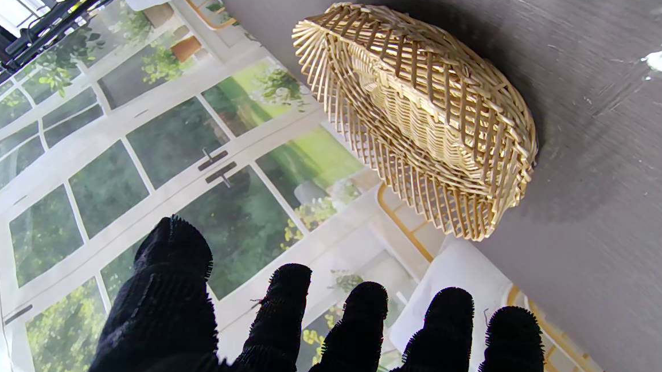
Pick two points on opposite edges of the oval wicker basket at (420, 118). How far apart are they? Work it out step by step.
Physical span ≈ 24.4 cm
Edges: (319, 14), (521, 199)
Apparent span = √((521 − 319)² + (199 − 14)²) = 274 px
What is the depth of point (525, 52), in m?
0.212
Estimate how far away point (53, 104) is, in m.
0.889
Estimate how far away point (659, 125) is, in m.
0.172
